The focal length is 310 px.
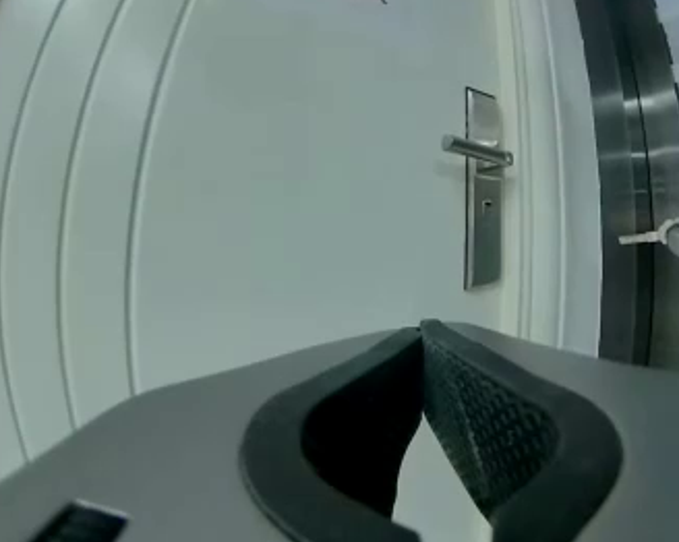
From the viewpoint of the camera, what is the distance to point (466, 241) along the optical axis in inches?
17.57

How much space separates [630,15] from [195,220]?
108.8 cm

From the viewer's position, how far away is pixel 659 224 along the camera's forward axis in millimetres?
482

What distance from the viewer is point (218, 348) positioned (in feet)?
1.179

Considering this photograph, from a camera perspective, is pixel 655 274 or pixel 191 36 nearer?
pixel 191 36

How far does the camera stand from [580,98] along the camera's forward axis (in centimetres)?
47.7

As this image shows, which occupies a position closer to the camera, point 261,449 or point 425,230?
point 261,449

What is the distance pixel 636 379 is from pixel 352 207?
351mm

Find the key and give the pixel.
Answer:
(642,238)

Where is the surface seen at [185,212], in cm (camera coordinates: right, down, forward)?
(-16.6, -5.5, 33.0)

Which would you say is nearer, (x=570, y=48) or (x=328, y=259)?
(x=328, y=259)

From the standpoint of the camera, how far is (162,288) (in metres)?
0.334

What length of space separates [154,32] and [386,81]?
304 mm

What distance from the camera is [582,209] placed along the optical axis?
1.628ft

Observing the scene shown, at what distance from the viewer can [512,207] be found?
17.74 inches

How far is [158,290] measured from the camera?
333mm

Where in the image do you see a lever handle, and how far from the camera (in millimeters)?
(477, 147), 359 millimeters

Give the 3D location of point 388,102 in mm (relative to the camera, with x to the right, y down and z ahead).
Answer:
(60, -229, 381)

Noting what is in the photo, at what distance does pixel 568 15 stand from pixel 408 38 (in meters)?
0.523
